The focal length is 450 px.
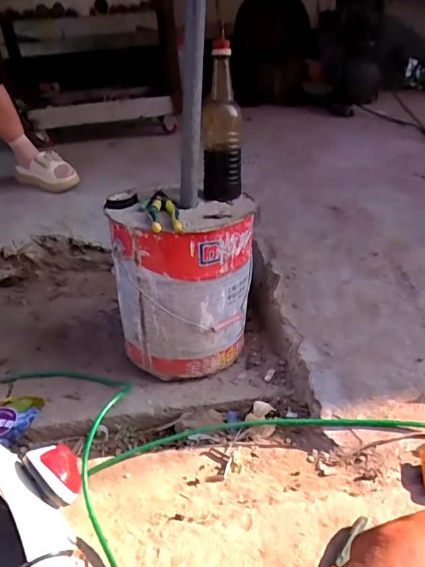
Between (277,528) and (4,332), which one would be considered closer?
(277,528)

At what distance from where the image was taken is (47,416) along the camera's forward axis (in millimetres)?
879

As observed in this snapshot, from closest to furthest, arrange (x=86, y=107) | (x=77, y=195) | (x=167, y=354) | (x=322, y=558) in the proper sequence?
(x=322, y=558)
(x=167, y=354)
(x=77, y=195)
(x=86, y=107)

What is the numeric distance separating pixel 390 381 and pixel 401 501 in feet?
0.709

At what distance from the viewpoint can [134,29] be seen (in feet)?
7.533

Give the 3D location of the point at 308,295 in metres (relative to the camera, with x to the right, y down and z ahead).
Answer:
(0.212, 0.026, 0.989)

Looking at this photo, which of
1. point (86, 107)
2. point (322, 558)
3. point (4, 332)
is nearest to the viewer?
point (322, 558)

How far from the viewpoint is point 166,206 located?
823 millimetres

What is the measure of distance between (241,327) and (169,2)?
127.8cm

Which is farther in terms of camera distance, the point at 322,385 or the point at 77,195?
the point at 77,195

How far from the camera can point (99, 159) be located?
1.580 meters

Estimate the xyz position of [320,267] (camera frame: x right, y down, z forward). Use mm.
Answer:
(252, -36, 1042)

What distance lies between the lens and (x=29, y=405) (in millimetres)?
891

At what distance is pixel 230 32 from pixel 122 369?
224.9 cm

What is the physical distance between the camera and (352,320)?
0.950 meters

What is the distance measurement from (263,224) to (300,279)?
0.233m

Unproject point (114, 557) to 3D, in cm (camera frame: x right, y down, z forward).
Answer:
(-13.6, 38.0, 62.2)

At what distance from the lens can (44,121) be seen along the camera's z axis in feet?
5.325

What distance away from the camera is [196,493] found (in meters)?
0.721

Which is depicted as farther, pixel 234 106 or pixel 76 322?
pixel 76 322

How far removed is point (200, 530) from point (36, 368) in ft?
1.785

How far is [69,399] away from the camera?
35.84 inches

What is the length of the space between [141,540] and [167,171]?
107.9cm
